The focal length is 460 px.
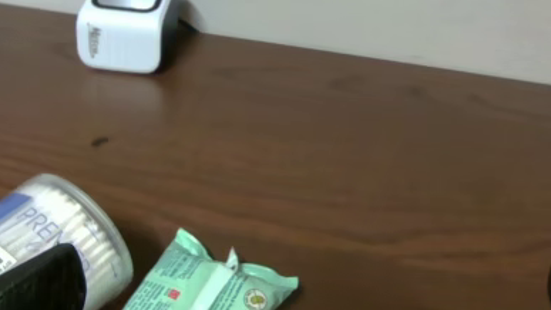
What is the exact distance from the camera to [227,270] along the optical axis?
0.27 meters

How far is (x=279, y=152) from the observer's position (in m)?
0.41

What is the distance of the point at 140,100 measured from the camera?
46.2 centimetres

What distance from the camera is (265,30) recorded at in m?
0.60

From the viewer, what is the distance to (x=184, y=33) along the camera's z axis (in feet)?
1.99

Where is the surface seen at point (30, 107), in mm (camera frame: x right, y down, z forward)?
(-224, -45, 437)

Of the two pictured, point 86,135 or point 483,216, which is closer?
point 483,216

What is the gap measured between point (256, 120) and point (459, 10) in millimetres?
297

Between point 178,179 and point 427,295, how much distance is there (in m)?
0.20

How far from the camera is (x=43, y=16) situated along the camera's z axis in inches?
24.05

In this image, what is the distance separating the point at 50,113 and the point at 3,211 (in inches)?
9.15

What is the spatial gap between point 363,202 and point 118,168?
195 millimetres

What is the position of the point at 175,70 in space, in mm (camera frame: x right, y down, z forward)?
(-110, -95, 519)

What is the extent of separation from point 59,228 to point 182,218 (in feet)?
0.40

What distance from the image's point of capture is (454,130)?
465mm

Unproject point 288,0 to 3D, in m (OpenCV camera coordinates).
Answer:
(0.017, -0.196, 0.571)

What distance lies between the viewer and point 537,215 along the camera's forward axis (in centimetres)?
36.6

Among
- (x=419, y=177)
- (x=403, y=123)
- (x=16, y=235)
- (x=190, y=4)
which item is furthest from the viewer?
(x=190, y=4)

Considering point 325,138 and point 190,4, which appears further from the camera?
point 190,4

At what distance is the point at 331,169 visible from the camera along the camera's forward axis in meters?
0.40

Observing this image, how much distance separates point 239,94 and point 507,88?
33.6 cm

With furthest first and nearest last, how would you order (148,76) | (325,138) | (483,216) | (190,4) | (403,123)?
(190,4) > (148,76) > (403,123) > (325,138) > (483,216)

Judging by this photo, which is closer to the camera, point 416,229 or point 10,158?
point 416,229
